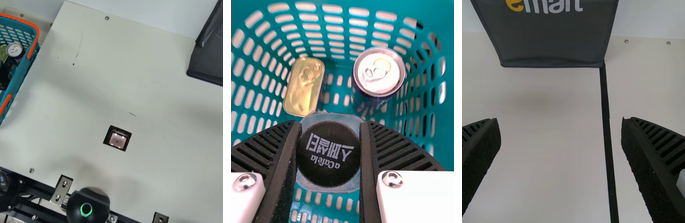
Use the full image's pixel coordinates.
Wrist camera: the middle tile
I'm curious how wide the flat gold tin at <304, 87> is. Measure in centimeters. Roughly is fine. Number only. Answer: 6
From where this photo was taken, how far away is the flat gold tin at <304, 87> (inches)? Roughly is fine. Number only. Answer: 12
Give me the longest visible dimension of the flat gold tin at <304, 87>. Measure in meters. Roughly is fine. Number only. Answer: 0.10
